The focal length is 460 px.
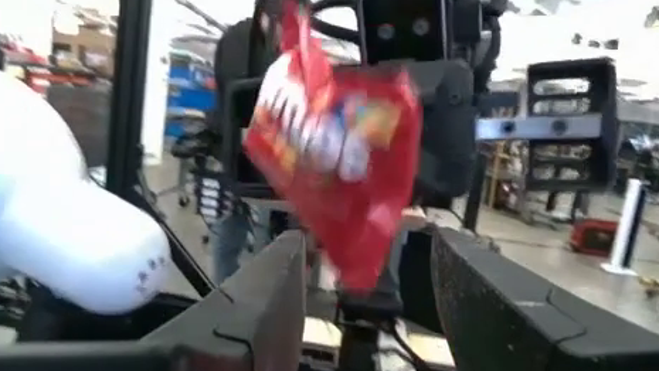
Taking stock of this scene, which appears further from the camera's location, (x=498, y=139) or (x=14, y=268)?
(x=14, y=268)

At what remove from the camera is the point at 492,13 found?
0.906ft

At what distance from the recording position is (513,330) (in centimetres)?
7.0

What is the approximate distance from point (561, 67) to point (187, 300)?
1.651ft

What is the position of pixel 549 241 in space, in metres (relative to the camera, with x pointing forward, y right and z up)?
(5.316, 2.511, -0.637)

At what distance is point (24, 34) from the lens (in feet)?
14.30

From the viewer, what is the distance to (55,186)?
0.789 ft

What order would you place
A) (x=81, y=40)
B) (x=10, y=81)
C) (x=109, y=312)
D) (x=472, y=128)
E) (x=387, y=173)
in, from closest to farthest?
(x=387, y=173) → (x=472, y=128) → (x=109, y=312) → (x=10, y=81) → (x=81, y=40)

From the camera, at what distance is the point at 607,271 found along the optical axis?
4.53m

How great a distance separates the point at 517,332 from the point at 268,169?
0.09 m

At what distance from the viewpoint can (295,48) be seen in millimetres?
132

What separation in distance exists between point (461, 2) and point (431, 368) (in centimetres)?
61.1

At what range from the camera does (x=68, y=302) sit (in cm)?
23.5

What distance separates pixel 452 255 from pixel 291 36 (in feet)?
0.26

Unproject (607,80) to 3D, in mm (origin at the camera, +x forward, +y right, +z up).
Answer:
(191, 115, 44)

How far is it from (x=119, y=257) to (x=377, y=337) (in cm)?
50.8

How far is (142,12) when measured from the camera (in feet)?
2.02

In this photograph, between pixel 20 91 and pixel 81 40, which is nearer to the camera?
pixel 20 91

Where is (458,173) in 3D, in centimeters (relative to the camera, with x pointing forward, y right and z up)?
(19.8, 5.5, 0.5)

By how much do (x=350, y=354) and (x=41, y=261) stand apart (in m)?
0.52

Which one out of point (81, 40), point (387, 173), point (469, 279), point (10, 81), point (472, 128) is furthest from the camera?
point (81, 40)

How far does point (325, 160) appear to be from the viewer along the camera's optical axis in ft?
0.40

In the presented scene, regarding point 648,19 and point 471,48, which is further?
point 648,19
